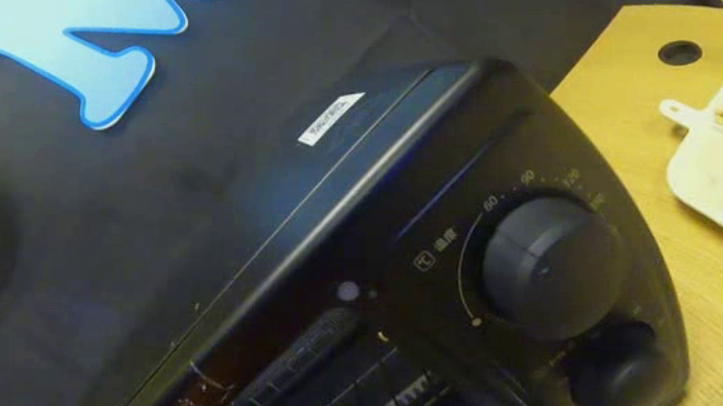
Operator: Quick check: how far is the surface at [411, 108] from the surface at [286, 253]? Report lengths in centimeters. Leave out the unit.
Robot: 4.6
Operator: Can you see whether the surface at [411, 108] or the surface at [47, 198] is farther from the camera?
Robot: surface at [47, 198]
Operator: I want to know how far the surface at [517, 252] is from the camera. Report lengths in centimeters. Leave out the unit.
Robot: 9.3
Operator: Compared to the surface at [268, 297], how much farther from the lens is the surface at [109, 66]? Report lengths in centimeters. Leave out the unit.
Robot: 30.0
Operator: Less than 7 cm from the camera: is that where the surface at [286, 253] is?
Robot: no
